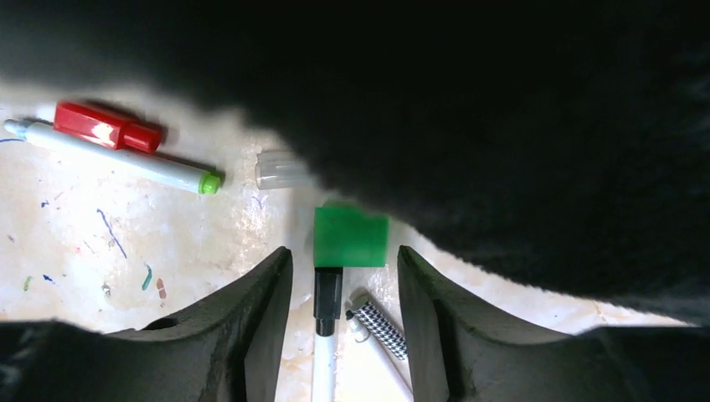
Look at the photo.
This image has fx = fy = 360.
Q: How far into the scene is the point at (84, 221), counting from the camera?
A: Approximately 156mm.
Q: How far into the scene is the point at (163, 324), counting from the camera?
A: Approximately 72mm.
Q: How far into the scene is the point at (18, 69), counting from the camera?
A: Approximately 138mm.
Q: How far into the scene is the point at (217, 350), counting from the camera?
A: Approximately 63mm.
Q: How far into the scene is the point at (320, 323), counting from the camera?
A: Approximately 164mm.
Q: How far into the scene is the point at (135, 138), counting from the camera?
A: Approximately 137mm.
